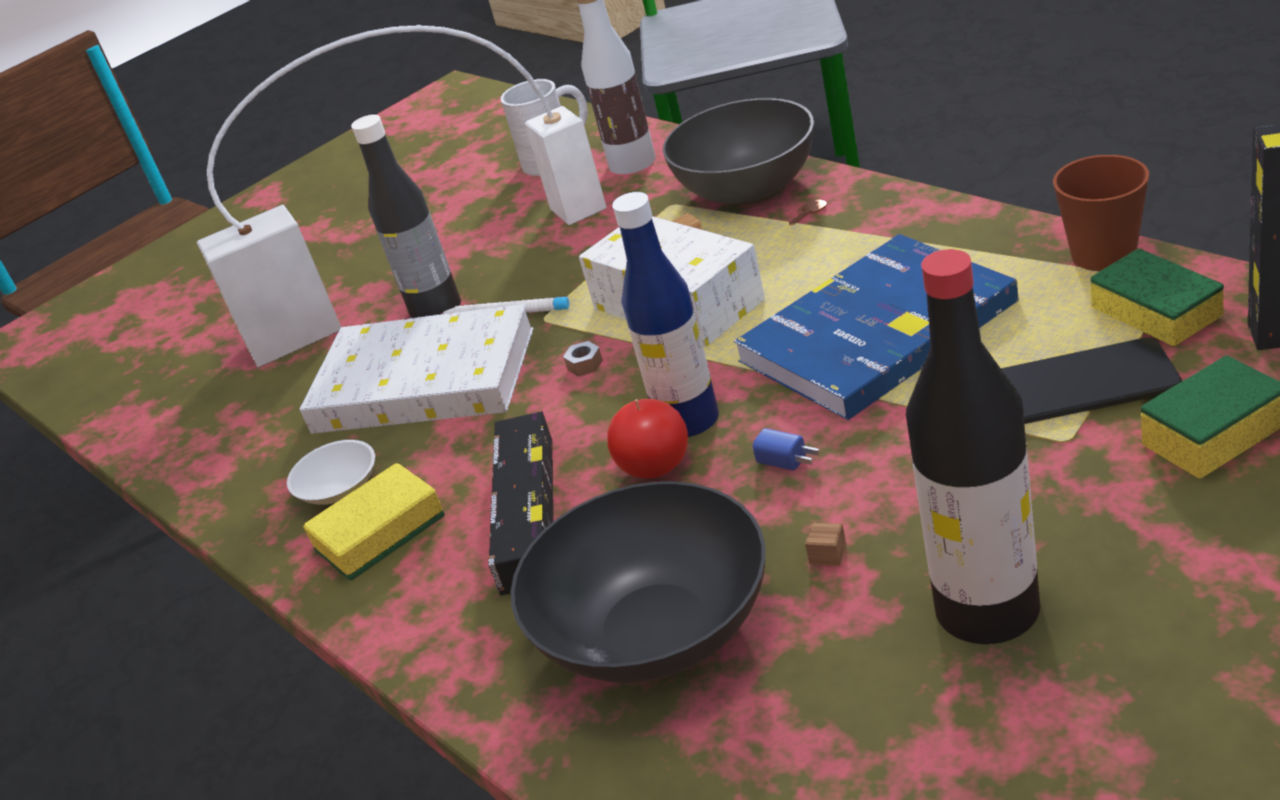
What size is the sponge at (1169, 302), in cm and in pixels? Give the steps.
True size ≈ 10.7 cm
Edge pixels: (1098, 272), (1213, 321)
Size in pixels = √((1213 - 1098)² + (321 - 272)²) = 125 px
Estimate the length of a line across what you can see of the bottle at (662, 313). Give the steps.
True size ≈ 5.8 cm
Edge pixels: (627, 323), (692, 306)
Size in pixels = √((692 - 627)² + (323 - 306)²) = 67 px
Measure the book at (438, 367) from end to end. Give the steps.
True size ≈ 21.9 cm
Edge pixels: (313, 383), (523, 357)
Size in pixels = √((523 - 313)² + (383 - 357)²) = 212 px
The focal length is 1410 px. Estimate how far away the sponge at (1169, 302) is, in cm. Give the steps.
Distance = focal length · true size / size in pixels = 1410 · 10.7 / 125 = 120.7 cm
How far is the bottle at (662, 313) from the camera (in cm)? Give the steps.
Distance = focal length · true size / size in pixels = 1410 · 5.8 / 67 = 122.1 cm
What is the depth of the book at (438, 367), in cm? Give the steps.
Distance = focal length · true size / size in pixels = 1410 · 21.9 / 212 = 145.7 cm
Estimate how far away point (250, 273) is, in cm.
150.5
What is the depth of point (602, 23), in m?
1.636
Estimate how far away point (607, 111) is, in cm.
168.4
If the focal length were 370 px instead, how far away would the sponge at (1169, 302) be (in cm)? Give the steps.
Distance = focal length · true size / size in pixels = 370 · 10.7 / 125 = 31.7 cm
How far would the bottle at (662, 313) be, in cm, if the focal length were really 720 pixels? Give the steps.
Distance = focal length · true size / size in pixels = 720 · 5.8 / 67 = 62.3 cm
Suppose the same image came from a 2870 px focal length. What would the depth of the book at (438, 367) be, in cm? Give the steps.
Distance = focal length · true size / size in pixels = 2870 · 21.9 / 212 = 296.5 cm
